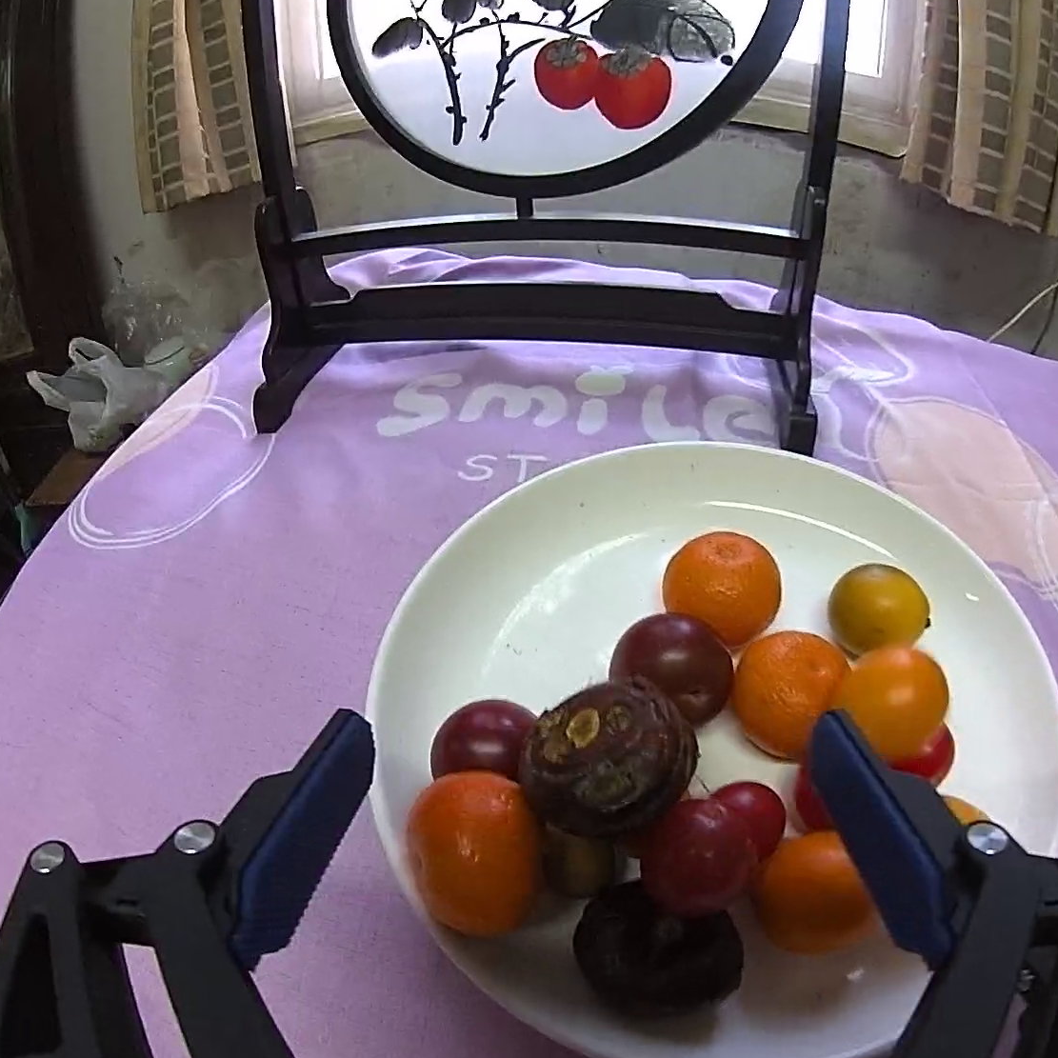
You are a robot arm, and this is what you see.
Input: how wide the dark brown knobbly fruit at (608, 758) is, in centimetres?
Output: Approx. 4.2 centimetres.
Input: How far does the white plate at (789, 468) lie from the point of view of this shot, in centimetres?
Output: Approx. 26.3 centimetres.
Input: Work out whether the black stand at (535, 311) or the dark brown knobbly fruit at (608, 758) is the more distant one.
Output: The black stand.
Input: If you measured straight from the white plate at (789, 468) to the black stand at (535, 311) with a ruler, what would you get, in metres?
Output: Approx. 0.197 metres.
